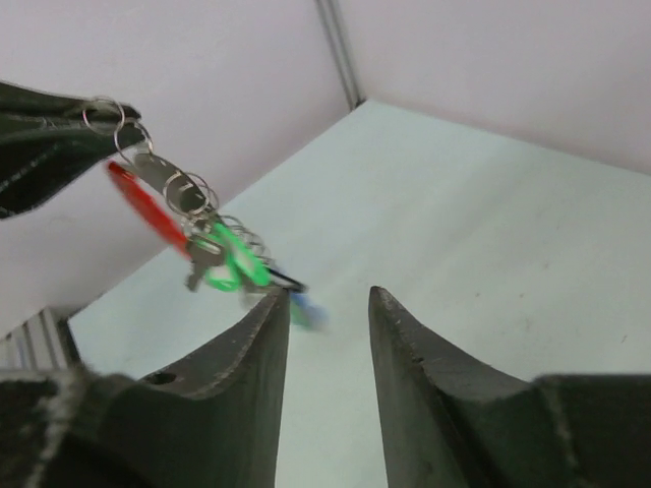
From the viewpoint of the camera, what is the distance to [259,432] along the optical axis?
91 mm

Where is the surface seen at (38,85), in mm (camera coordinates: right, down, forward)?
(-416, -229, 634)

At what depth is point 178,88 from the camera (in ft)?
2.462

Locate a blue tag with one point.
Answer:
(308, 310)

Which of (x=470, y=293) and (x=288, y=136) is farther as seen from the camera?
(x=288, y=136)

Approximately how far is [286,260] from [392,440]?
0.559 metres

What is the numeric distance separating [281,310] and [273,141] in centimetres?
81.5

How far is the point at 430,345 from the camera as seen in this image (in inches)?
3.66

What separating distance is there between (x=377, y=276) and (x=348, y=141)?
347 millimetres

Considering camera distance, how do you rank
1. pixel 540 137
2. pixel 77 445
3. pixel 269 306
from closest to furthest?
pixel 77 445
pixel 269 306
pixel 540 137

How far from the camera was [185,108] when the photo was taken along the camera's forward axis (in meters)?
0.769

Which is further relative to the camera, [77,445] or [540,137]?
[540,137]

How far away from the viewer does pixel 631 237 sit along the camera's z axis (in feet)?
1.614

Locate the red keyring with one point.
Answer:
(140, 203)

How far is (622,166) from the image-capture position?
0.574 m

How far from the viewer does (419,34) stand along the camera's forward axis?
705mm

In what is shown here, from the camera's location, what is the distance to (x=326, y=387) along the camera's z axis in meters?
0.488

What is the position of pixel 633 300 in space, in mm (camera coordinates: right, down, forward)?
(316, 58, 441)

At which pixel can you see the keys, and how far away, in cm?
[202,239], 23.4 cm

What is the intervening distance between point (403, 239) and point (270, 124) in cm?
42.1
